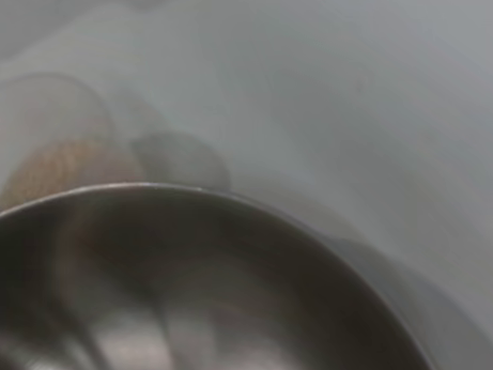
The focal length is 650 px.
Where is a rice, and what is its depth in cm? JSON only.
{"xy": [59, 169], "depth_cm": 29.9}
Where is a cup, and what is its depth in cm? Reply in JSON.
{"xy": [13, 137], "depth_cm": 30.9}
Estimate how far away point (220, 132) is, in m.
0.30
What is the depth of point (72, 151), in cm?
30.2
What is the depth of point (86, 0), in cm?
33.5
